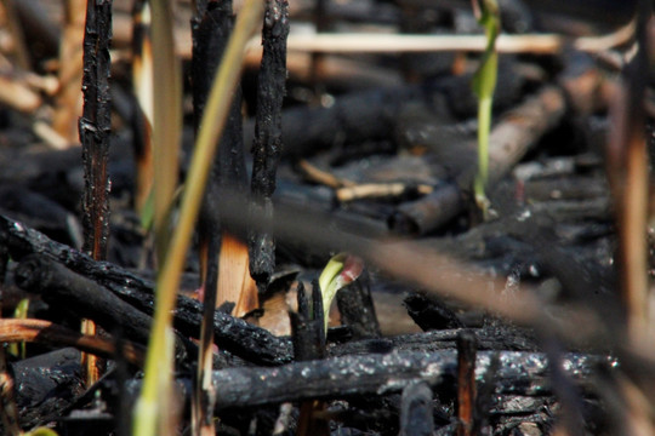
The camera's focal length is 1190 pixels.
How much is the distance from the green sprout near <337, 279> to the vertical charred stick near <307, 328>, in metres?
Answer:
0.051 m.
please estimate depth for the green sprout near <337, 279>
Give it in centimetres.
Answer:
48.1 cm.
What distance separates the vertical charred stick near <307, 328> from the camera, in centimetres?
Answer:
43.4 cm.
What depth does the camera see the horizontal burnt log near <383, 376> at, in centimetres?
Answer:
42.6 cm.
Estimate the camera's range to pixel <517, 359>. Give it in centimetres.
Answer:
44.2 cm.
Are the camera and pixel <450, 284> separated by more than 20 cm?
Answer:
Yes.
